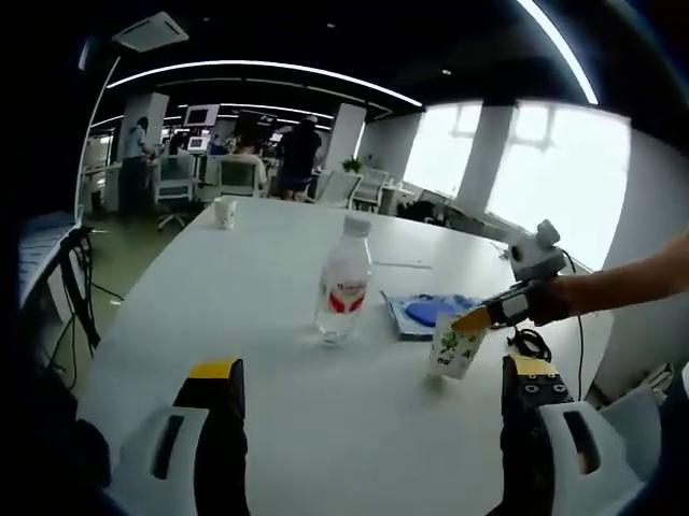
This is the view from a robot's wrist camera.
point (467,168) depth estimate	2.977 m
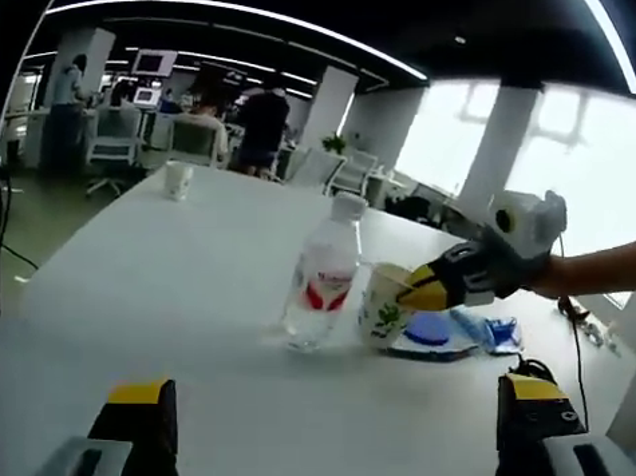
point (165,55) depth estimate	2.331 m
